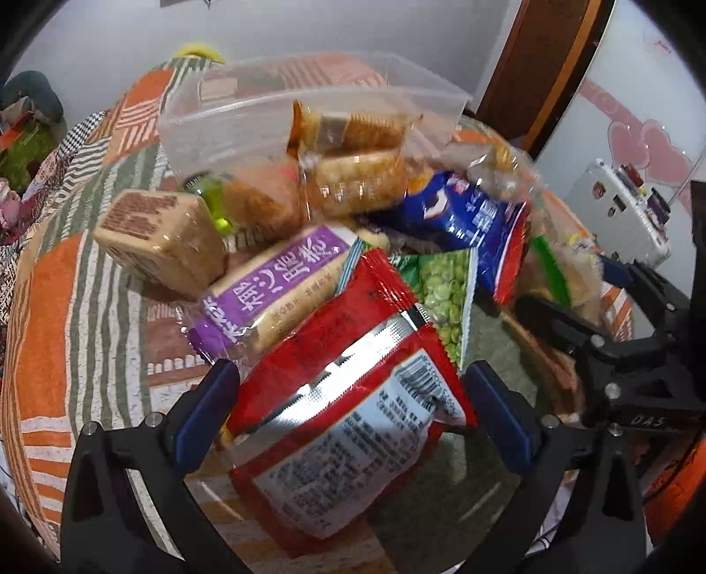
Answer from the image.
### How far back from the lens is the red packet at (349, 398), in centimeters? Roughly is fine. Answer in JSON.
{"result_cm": 8}

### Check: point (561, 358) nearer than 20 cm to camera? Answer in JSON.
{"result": true}

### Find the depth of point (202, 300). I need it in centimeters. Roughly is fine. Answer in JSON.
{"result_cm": 12}

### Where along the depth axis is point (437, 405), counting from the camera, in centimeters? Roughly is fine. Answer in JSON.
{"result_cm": 8}

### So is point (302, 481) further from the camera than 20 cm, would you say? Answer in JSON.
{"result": false}

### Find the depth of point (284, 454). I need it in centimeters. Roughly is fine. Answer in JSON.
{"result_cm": 8}

